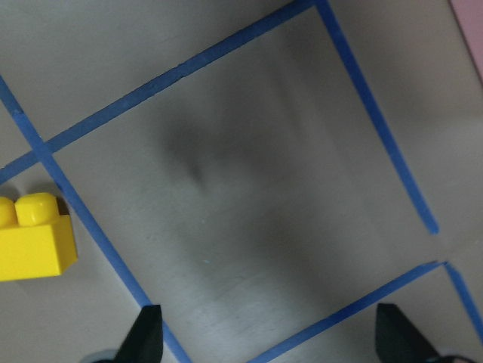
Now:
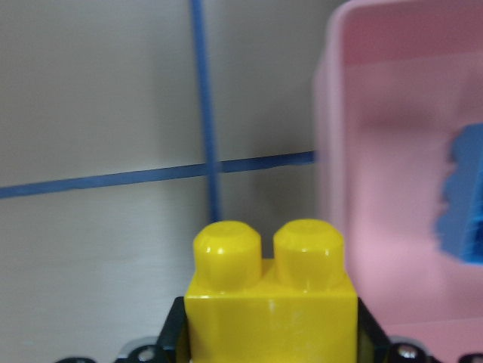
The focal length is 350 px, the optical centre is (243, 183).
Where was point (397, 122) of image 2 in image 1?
out of view
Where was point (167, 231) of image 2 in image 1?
[297, 87]
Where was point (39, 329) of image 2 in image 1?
[203, 249]
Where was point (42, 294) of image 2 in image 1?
[192, 211]
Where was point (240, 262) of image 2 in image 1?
out of view
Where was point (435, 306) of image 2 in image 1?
out of view
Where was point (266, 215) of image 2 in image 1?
[394, 24]
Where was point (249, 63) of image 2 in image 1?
out of view
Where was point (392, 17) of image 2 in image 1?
out of view
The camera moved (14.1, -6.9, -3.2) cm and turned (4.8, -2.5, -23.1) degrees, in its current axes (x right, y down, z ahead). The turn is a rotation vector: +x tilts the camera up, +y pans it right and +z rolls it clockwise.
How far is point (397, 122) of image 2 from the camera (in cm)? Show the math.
Same point in image 1: out of view, so can't triangulate
Estimated depth ~ 28.8 cm
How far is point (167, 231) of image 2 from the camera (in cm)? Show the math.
Same point in image 1: (297, 87)
Lens distortion: small
Corrected for the turn = (297, 87) rotated by (-4.8, 2.5, 23.1) degrees = (339, 148)
Parallax in x = 339 - 167 = 172 px
Pixels from centre = 339 - 243 = 96 px
Depth = (focal length * move right - pixels from centre * move ahead) / parallax = (350 * 14.1 - 96 * (-3.2)) / 172 = (4935 - (-307.2)) / 172 = 5242.2 / 172 = 30.5 cm
